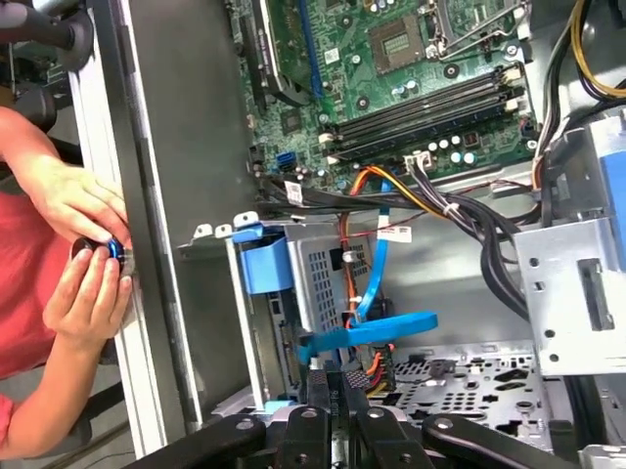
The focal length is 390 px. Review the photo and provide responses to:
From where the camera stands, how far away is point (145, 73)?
10.18 inches

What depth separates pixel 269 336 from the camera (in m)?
0.234

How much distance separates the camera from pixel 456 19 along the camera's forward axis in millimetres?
303

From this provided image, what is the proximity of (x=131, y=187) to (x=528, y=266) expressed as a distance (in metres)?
0.231

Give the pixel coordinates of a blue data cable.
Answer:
(377, 331)

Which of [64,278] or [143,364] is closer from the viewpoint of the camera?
[64,278]

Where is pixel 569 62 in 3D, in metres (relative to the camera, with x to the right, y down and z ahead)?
(0.186, -0.127, 0.275)

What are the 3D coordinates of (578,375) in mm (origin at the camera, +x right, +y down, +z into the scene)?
(110, 56, 158)

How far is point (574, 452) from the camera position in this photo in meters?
0.153

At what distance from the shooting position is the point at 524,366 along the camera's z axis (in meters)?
0.281

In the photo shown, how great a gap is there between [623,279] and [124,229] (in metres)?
0.487

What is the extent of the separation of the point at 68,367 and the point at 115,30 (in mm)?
487

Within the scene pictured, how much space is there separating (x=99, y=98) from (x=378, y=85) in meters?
0.404

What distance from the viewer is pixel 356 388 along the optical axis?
14.2 centimetres

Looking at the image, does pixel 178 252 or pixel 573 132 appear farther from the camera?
pixel 178 252

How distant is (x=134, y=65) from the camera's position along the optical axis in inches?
9.98

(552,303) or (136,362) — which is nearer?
(552,303)

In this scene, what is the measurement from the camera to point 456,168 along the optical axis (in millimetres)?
310
